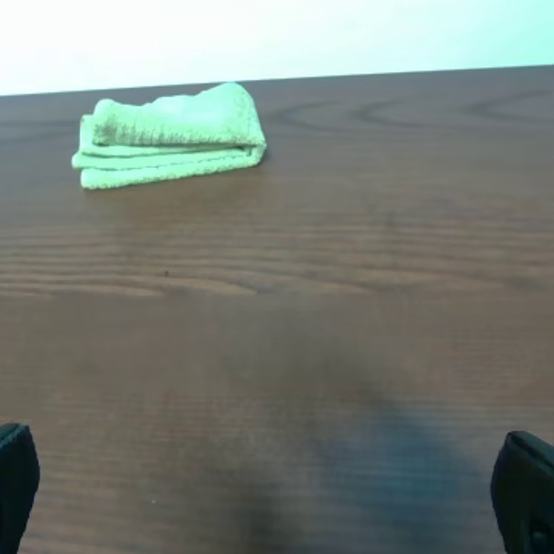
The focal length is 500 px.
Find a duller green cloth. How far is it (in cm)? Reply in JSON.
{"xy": [176, 137], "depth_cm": 43.1}
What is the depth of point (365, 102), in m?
0.521
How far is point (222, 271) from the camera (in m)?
0.347
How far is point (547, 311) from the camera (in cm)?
29.7
